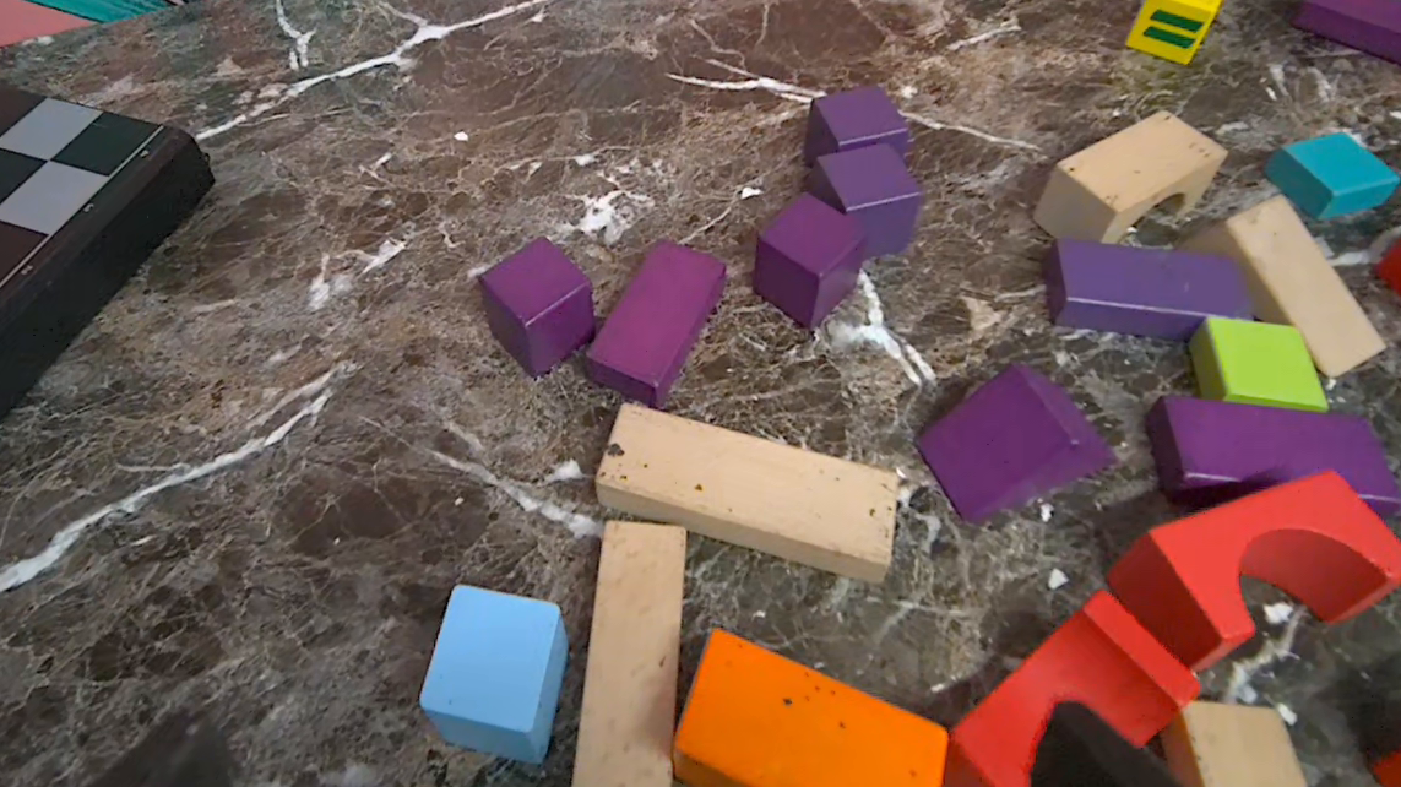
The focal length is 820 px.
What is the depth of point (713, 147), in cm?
37.0
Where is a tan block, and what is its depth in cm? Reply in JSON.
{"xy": [1156, 161], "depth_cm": 30.9}
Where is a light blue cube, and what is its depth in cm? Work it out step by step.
Location: (494, 677)
Endpoints: (431, 660), (559, 687)
Span in the image = √((559 − 431)² + (687 − 660)²) = 131 px
Real span ≈ 3.2 cm
Distance from the camera = focal length × real span / span in the image = 820 × 3.2 / 131 = 20.0 cm
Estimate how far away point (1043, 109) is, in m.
0.375
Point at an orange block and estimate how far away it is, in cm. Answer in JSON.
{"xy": [797, 748], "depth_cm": 19.2}
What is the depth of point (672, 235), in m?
0.337
